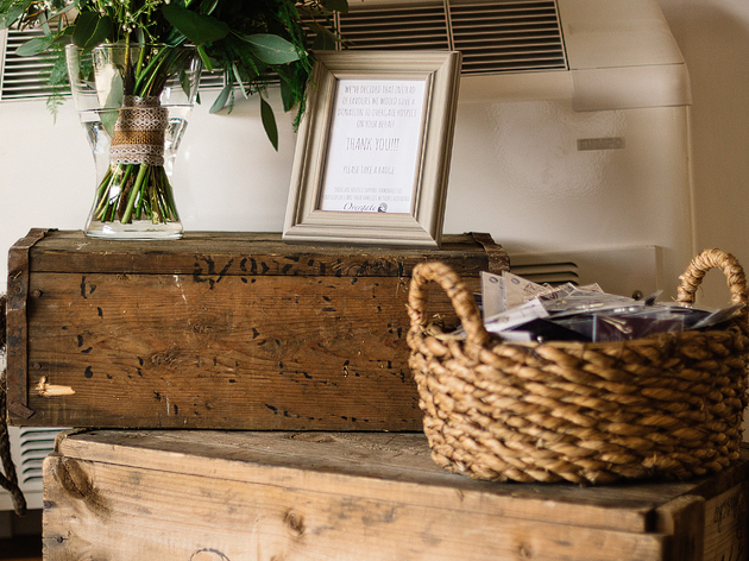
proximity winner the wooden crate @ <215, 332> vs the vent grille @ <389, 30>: the wooden crate
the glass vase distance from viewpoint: 1.39 m
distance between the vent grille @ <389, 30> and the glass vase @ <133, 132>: 0.36 m
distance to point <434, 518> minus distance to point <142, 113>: -0.25 m
